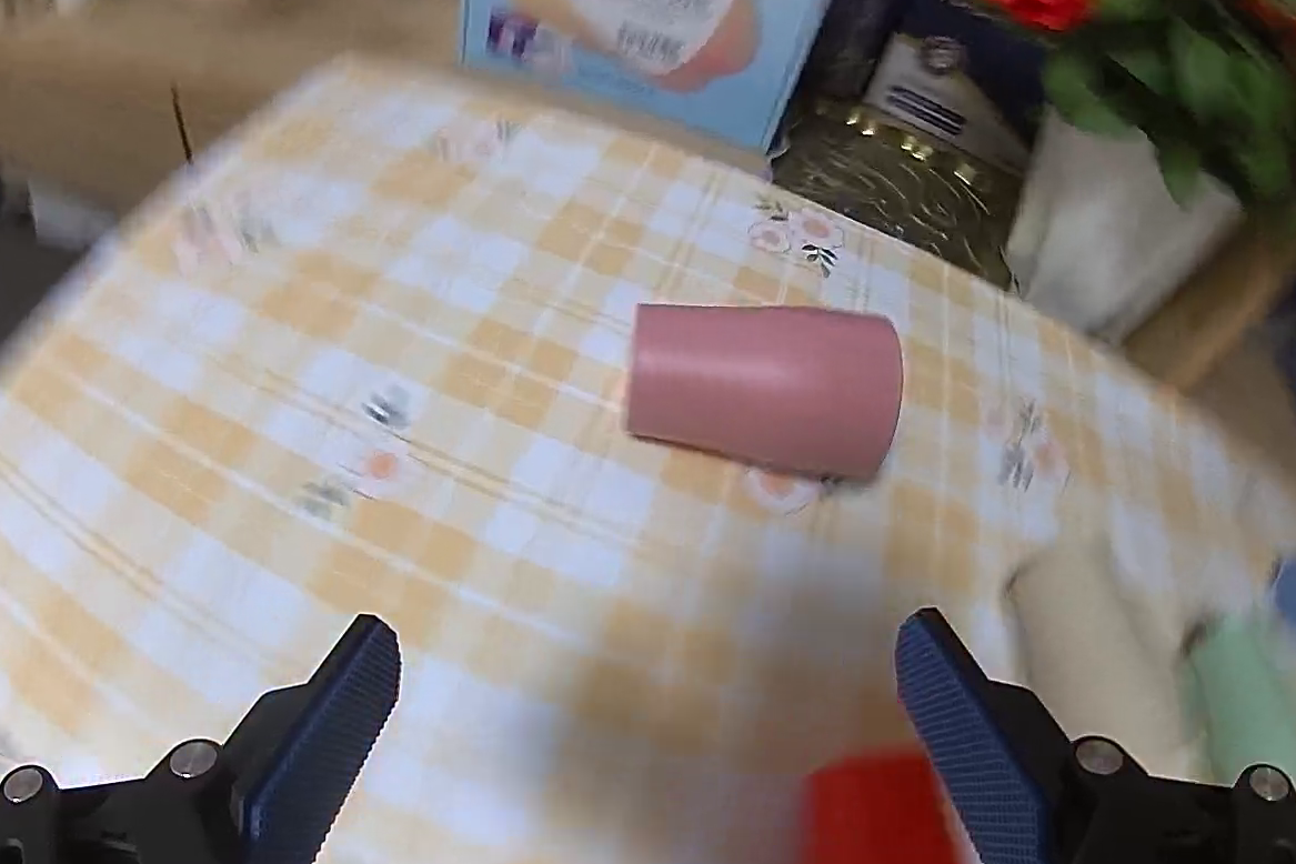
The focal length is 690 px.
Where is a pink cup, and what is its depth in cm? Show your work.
Position in the image: (766, 397)
Opposite edges: (628, 372), (900, 404)
Apparent size = sqrt((900 - 628)^2 + (404 - 372)^2) = 274 px
Real size: about 10.5 cm
Depth = focal length * real size / apparent size = 690 * 10.5 / 274 = 26.4 cm
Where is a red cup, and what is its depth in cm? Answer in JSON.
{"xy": [877, 852], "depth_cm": 16.9}
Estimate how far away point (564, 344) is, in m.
0.314
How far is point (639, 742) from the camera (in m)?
0.222
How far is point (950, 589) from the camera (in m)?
0.283
